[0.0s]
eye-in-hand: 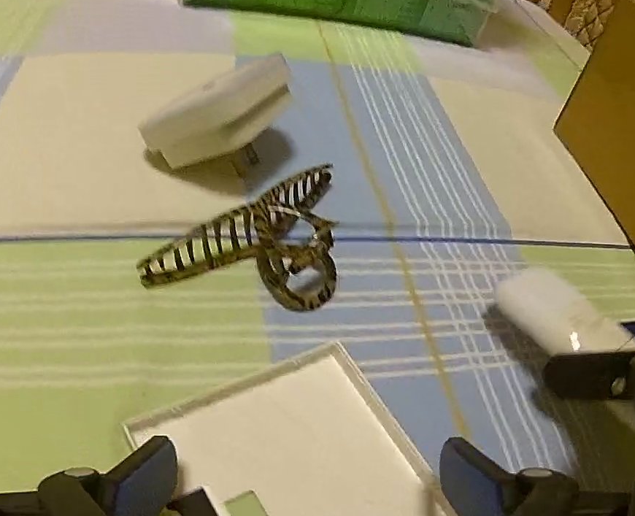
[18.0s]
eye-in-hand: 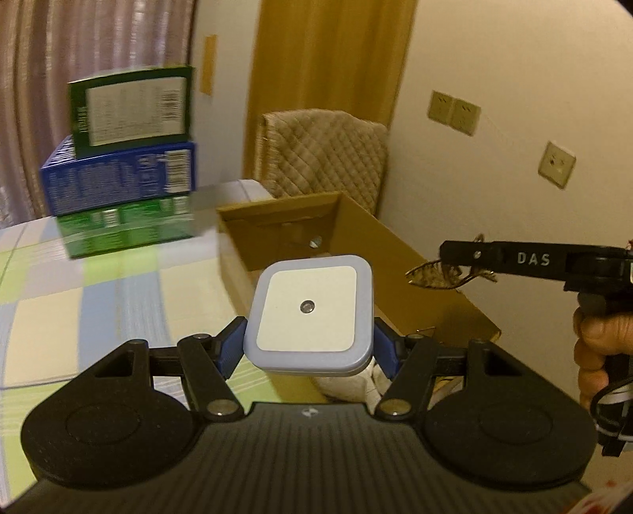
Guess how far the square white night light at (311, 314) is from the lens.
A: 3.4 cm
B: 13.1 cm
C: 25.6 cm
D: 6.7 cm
B
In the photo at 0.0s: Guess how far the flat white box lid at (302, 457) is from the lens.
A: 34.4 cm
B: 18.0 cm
B
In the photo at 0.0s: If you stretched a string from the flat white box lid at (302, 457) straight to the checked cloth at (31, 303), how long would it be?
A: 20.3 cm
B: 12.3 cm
B
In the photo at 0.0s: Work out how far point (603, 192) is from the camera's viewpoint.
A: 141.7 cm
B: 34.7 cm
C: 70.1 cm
B
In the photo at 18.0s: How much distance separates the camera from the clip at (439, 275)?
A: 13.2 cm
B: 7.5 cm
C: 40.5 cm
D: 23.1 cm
D
